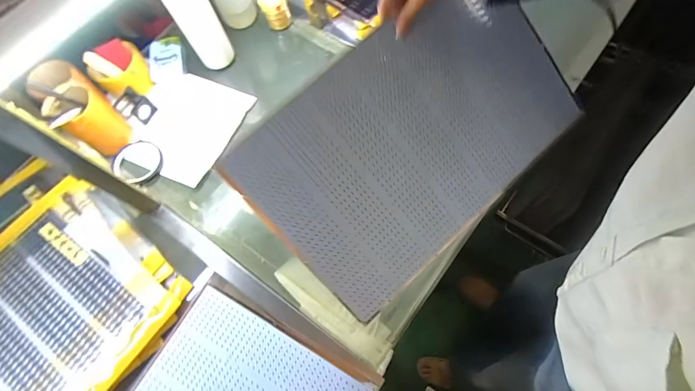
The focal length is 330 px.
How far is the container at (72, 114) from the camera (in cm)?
58.7
